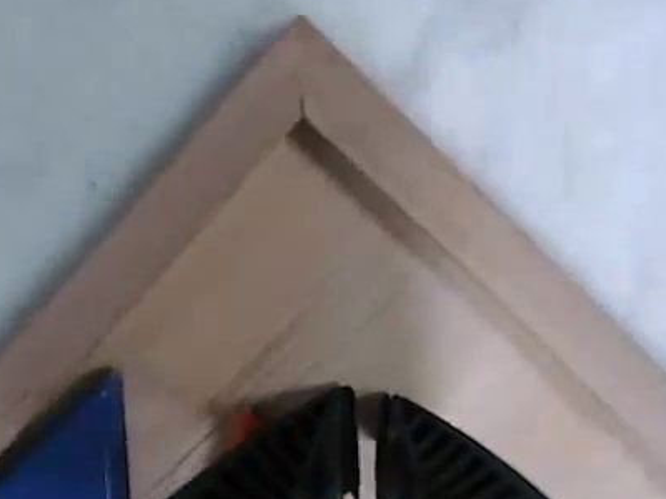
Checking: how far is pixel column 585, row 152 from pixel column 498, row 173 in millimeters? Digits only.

14

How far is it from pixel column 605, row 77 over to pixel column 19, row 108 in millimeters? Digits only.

87

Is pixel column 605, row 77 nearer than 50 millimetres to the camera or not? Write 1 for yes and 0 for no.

0

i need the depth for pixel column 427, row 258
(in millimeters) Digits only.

119

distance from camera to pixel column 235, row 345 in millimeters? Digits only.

121

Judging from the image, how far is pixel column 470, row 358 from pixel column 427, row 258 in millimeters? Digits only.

19

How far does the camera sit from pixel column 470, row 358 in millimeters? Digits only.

123

